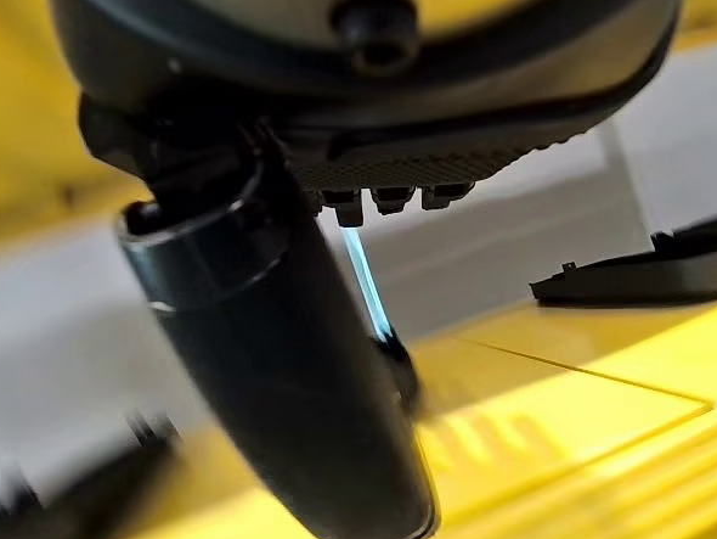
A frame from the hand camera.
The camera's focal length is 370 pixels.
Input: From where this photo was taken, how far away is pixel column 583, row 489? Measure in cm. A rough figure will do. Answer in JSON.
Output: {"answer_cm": 15}
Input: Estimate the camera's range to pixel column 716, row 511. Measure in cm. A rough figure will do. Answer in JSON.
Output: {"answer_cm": 15}
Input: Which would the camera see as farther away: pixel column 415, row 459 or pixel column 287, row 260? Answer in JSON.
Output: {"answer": "pixel column 415, row 459"}
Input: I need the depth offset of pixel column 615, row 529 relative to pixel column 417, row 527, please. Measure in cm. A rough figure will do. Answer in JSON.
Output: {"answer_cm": 6}
